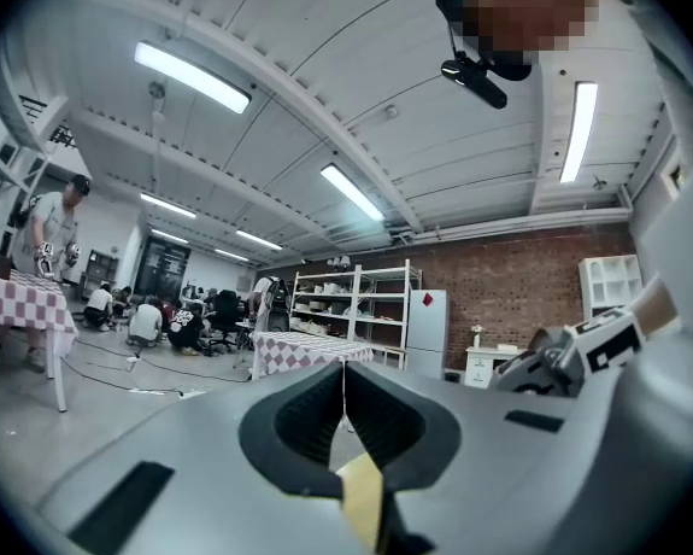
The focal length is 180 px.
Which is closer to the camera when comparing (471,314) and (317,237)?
(471,314)

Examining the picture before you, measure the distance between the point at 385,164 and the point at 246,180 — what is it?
2208mm

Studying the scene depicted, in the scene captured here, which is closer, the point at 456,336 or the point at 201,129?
the point at 201,129

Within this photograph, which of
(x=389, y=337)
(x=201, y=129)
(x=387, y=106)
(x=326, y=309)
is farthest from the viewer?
(x=326, y=309)

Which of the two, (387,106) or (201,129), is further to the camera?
(201,129)

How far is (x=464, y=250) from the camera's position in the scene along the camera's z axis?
2817 mm

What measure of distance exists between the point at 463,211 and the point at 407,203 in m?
0.974

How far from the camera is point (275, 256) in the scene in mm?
5550

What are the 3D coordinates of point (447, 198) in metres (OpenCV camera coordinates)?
(1.550, -1.195, 2.433)

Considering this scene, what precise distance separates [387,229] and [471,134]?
2.123 meters

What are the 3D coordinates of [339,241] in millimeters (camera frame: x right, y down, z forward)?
(-155, -774, 3890)

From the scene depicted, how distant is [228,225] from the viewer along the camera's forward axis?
4046mm

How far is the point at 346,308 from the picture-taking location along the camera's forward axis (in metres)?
3.614

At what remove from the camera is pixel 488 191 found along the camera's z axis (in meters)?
2.054

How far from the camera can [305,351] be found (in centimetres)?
109.1

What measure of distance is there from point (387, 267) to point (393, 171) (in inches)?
78.24

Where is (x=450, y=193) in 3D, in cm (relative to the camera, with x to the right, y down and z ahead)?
(152.5, -121.8, 231.0)

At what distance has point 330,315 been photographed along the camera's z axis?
351.8 cm

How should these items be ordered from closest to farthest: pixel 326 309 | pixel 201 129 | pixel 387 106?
pixel 387 106
pixel 201 129
pixel 326 309

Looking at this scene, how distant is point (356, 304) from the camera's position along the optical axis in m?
3.248

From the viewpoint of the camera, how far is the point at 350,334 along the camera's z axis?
3.151m

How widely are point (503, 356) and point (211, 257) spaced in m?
6.930

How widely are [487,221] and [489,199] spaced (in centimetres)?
63.0
